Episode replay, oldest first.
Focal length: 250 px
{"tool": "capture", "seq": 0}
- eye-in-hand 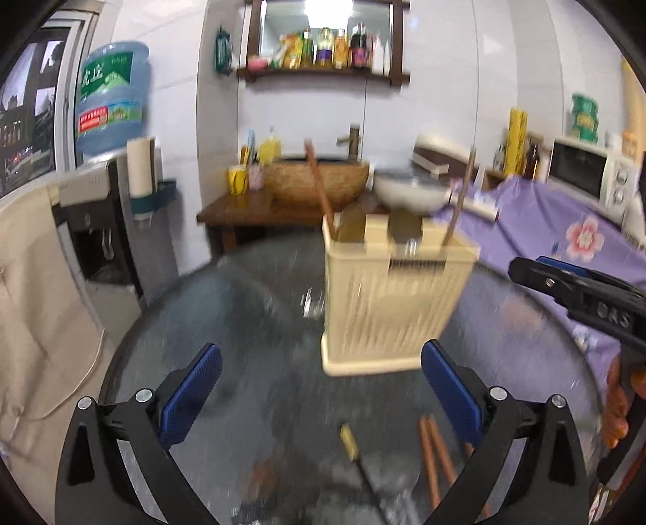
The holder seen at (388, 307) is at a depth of 9 in.
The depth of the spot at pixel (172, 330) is 12 in.
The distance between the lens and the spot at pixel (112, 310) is 27 in.
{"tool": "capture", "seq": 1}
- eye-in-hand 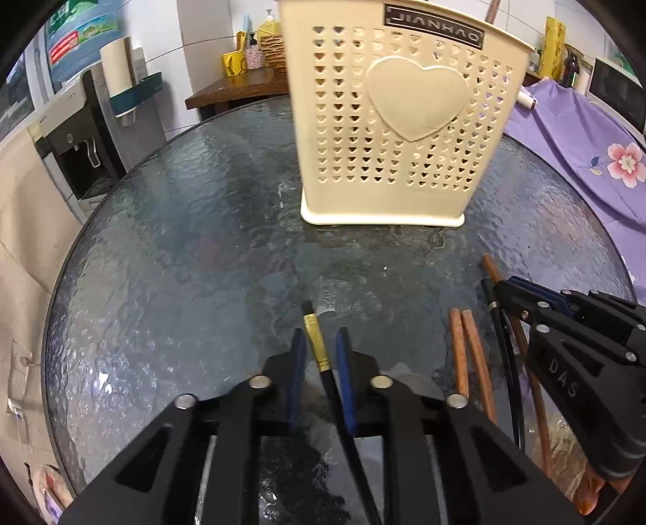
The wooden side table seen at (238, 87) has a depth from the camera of 20 in.
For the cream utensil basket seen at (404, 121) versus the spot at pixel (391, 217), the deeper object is the spot at pixel (391, 217).
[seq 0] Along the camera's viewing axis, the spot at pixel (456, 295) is 9 in out.
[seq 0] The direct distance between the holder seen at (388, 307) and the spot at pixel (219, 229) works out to 34 in.
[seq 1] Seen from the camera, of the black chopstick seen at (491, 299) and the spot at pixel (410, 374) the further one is the black chopstick seen at (491, 299).
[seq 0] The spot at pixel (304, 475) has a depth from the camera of 6 in.
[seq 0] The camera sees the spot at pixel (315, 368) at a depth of 11 in.
